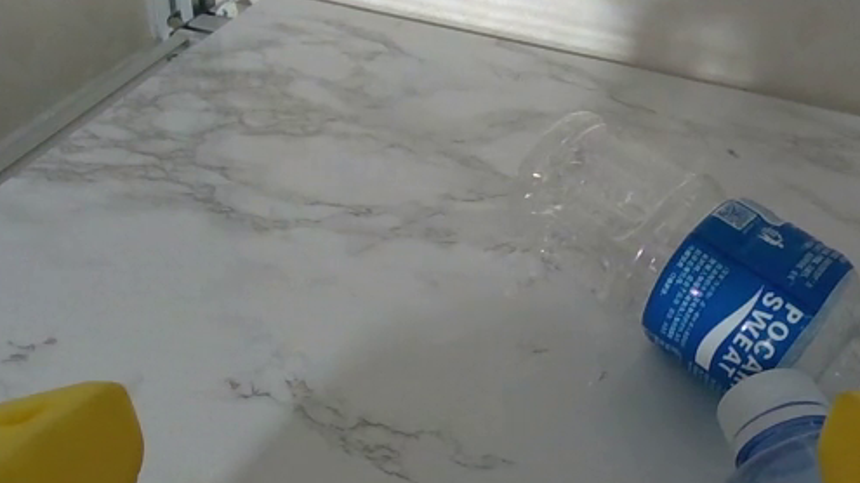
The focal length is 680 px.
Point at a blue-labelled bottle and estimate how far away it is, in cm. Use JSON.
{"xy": [735, 292], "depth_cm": 21.8}
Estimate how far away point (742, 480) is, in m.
0.185
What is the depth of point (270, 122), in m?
0.358
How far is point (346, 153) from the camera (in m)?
0.345
